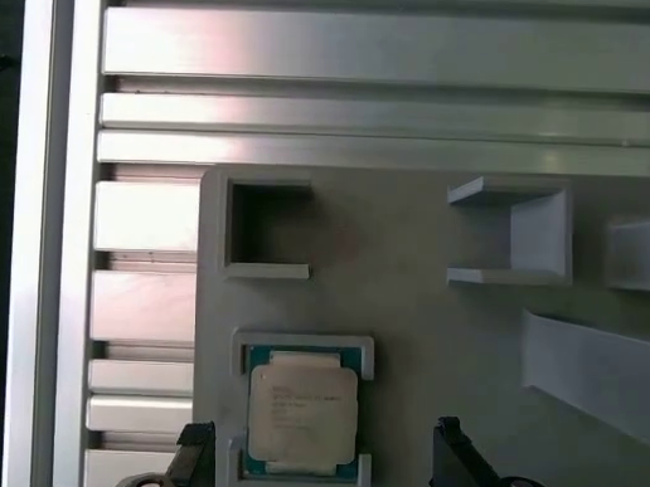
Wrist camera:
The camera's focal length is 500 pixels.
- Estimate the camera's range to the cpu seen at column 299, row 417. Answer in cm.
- About 19.8 centimeters.
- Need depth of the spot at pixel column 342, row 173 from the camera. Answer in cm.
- The spot at pixel column 342, row 173 sits about 21.8 centimeters away.
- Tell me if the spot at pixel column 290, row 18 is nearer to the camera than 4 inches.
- no
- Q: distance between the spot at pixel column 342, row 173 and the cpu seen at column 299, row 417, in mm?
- 103 millimeters or so.
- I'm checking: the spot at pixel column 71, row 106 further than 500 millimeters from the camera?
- no
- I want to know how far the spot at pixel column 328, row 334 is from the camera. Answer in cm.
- About 21.4 centimeters from the camera.
